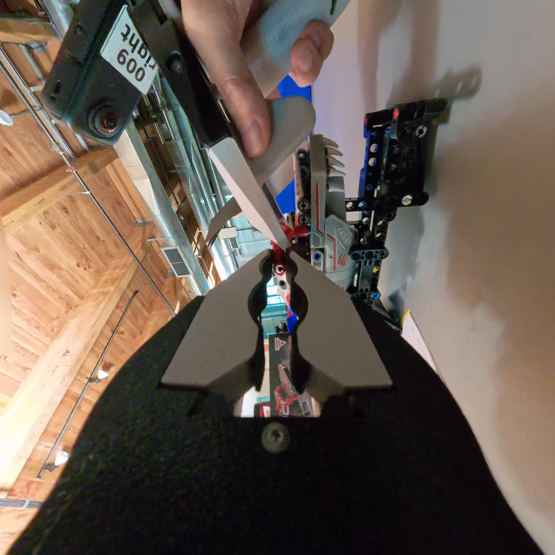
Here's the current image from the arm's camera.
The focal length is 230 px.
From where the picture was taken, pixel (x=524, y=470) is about 0.1 meters away.
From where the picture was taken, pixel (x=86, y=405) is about 2.8 meters away.
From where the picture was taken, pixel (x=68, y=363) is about 2.3 meters away.
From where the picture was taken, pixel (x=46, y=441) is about 2.3 meters away.
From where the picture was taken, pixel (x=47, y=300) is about 2.5 meters away.
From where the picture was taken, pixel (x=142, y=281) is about 4.2 meters away.
